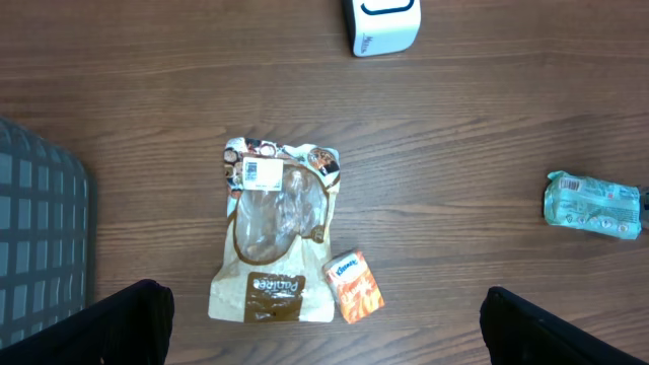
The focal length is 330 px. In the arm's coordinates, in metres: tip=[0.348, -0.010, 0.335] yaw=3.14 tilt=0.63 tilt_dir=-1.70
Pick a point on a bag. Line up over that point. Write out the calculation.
Bag: at (269, 288)
Spot straight below the gripper: (301, 252)
Error right in the picture ~ -0.039 m
Error up in the picture ~ -0.042 m
Picture right, in the arm's axes = (cos(yaw), sin(yaw)) = (cos(3.14), sin(3.14)) = (-1.000, 0.002)
Picture up, in the arm's axes = (-sin(yaw), cos(yaw)) = (-0.002, -1.000)
Move = error right * picture right + error up * picture up = -0.039 * (-1.000, 0.002) + (-0.042) * (-0.002, -1.000) = (0.039, 0.042) m
Target = tip + move = (0.348, -0.010) + (0.039, 0.042) = (0.387, 0.032) m
Length of the move = sqrt(0.039**2 + 0.042**2) = 0.057 m
Lined up already (within 0.02 m)? 0.057 >= 0.02, so no
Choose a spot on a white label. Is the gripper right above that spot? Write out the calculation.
White label: at (262, 168)
Spot straight below the gripper: (301, 252)
Error right in the picture ~ -0.052 m
Error up in the picture ~ 0.103 m
Picture right, in the arm's axes = (cos(yaw), sin(yaw)) = (cos(3.14), sin(3.14)) = (-1.000, 0.002)
Picture up, in the arm's axes = (-sin(yaw), cos(yaw)) = (-0.002, -1.000)
Move = error right * picture right + error up * picture up = -0.052 * (-1.000, 0.002) + 0.103 * (-0.002, -1.000) = (0.052, -0.103) m
Target = tip + move = (0.348, -0.010) + (0.052, -0.103) = (0.400, -0.113) m
Length of the move = sqrt(0.052**2 + (-0.103)**2) = 0.115 m
Lined up (within 0.02 m)? 0.115 >= 0.02, so no
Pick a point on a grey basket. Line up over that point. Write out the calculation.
Grey basket: at (46, 184)
Spot straight below the gripper: (301, 252)
Error right in the picture ~ -0.250 m
Error up in the picture ~ 0.068 m
Picture right, in the arm's axes = (cos(yaw), sin(yaw)) = (cos(3.14), sin(3.14)) = (-1.000, 0.002)
Picture up, in the arm's axes = (-sin(yaw), cos(yaw)) = (-0.002, -1.000)
Move = error right * picture right + error up * picture up = -0.250 * (-1.000, 0.002) + 0.068 * (-0.002, -1.000) = (0.250, -0.069) m
Target = tip + move = (0.348, -0.010) + (0.250, -0.069) = (0.598, -0.079) m
Length of the move = sqrt(0.250**2 + (-0.069)**2) = 0.259 m
Lined up already (within 0.02 m)? 0.259 >= 0.02, so no
